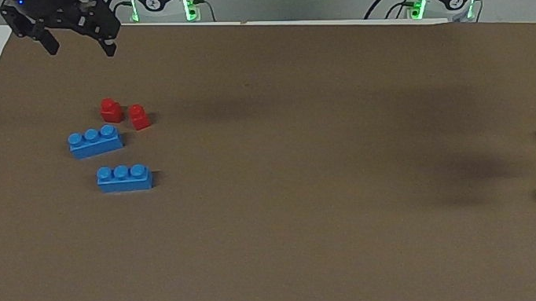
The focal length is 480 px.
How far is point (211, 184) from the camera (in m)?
0.973
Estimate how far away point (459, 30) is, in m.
1.232
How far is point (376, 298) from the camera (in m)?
0.849
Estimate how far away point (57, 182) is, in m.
0.968
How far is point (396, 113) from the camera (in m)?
1.083
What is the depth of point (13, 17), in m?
0.661
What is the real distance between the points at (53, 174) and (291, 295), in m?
0.539
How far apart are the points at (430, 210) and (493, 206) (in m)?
0.127
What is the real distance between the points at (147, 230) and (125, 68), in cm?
42.2
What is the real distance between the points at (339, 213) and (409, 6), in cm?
75.9
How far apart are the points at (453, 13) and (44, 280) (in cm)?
116.3
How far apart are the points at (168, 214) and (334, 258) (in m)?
0.328
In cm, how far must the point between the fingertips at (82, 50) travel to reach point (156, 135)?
33.6
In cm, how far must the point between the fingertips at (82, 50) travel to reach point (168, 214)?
35.6
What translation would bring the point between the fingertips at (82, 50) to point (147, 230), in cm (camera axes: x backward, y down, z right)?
-17.6, 31.6, 3.9
